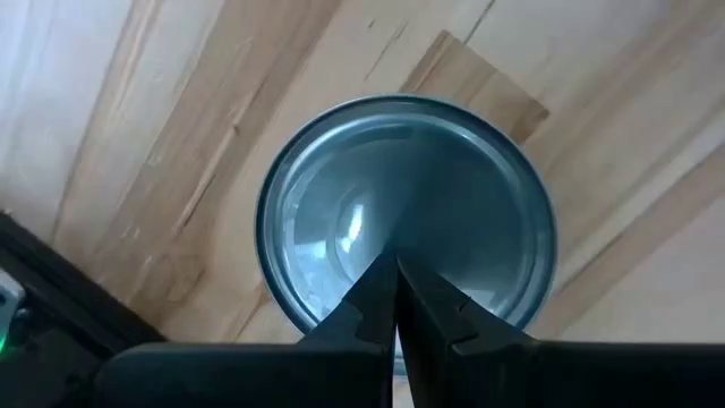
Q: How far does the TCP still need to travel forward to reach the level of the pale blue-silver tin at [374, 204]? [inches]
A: 0.8
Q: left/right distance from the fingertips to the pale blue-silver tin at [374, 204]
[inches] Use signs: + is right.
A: -0.3
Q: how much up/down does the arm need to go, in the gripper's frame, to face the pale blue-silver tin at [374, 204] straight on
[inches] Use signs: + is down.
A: -0.5
